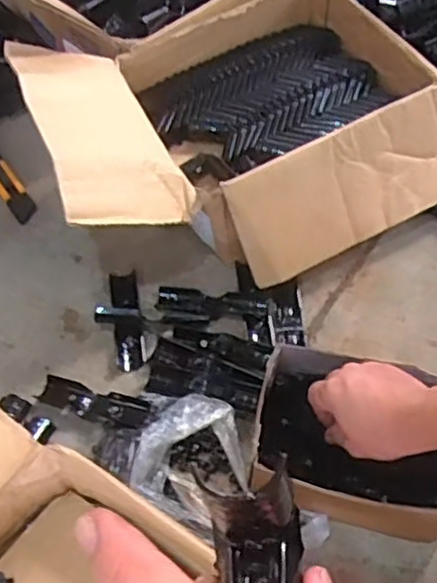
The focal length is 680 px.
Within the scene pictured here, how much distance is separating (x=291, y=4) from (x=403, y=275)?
17.02 inches

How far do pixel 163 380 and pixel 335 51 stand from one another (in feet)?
1.722

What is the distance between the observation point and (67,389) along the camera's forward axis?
0.758 meters

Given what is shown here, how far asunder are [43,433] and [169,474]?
5.93 inches

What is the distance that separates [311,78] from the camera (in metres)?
0.923

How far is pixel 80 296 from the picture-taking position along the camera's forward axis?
0.838 m

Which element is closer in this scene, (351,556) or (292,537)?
(292,537)

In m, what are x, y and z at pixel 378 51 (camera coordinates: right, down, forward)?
(0.214, -0.320, 0.907)

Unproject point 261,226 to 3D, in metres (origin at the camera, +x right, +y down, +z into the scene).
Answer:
(0.049, -0.072, 0.761)

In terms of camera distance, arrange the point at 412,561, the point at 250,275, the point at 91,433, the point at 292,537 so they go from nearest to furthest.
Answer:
the point at 292,537, the point at 412,561, the point at 91,433, the point at 250,275

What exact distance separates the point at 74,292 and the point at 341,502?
418 mm

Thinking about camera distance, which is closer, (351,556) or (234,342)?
(351,556)

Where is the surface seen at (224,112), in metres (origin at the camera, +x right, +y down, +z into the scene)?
(0.008, -0.234, 0.900)

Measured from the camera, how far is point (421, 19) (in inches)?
41.24

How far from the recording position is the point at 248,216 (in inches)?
29.75

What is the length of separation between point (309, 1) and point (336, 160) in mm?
331

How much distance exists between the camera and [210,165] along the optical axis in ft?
2.824

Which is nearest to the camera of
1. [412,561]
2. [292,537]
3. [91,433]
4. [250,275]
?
[292,537]

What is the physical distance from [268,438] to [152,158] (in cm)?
33.8

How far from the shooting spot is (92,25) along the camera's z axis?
0.890 metres

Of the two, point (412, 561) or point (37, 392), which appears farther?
point (37, 392)

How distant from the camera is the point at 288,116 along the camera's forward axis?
883mm

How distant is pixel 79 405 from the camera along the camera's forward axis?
0.750 metres
